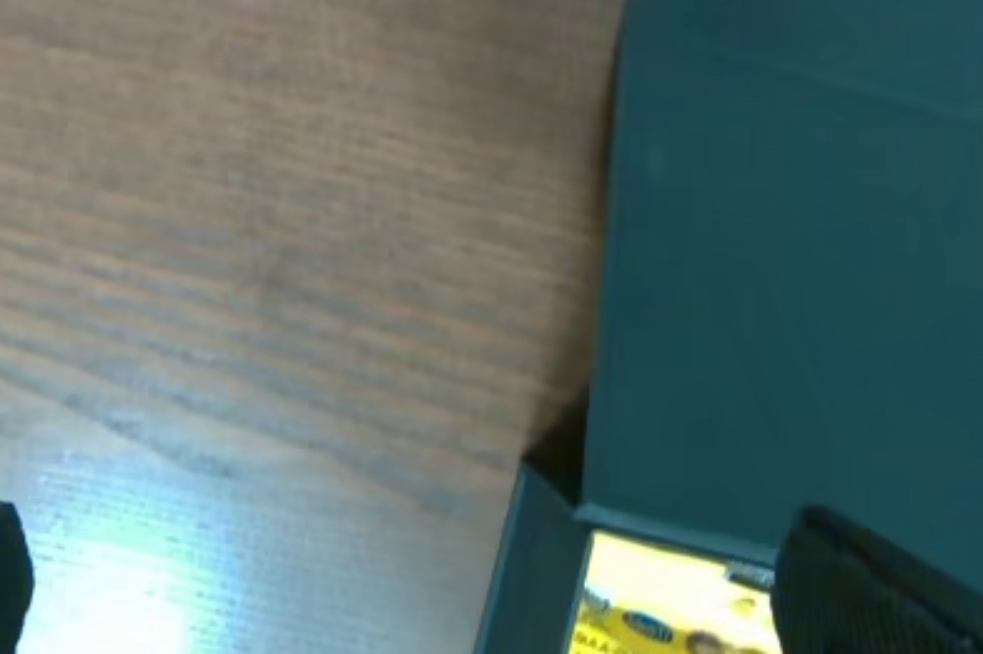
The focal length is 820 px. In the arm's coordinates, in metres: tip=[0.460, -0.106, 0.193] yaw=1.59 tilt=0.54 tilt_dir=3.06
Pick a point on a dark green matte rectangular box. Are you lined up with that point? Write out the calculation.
Dark green matte rectangular box: at (893, 347)
Going straight down, the gripper lands at: (359, 394)
Error right in the image ≈ 0.166 m
Error up in the image ≈ 0.020 m
Image right, in the arm's axes = (cos(yaw), sin(yaw)) = (cos(1.59), sin(1.59)) = (-0.019, 1.000)
Image up, in the arm's axes = (-sin(yaw), cos(yaw)) = (-1.000, -0.019)
Move = error right × image right + error up × image up = 0.166 × (-0.019, 1.000) + 0.020 × (-1.000, -0.019) = (-0.023, 0.166) m
New position = tip + move = (0.460, -0.106) + (-0.023, 0.166) = (0.437, 0.060) m
Distance to move = √((-0.023)² + 0.166²) = 0.168 m
Lined up (within 0.02 m)? 0.168 ≥ 0.02, so no
